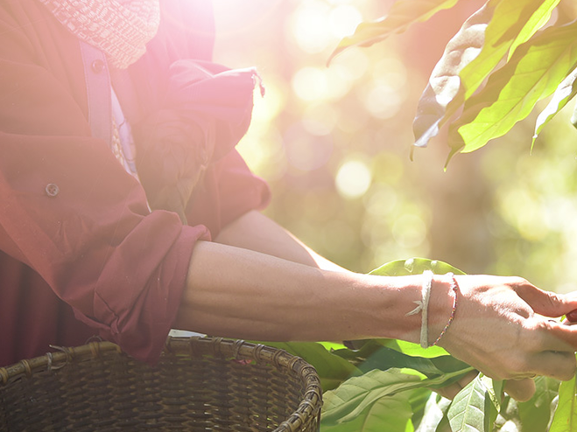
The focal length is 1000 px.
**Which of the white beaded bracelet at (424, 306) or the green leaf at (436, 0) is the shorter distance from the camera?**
The green leaf.

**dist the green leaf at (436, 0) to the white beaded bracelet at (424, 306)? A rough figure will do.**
Approximately 10 inches.

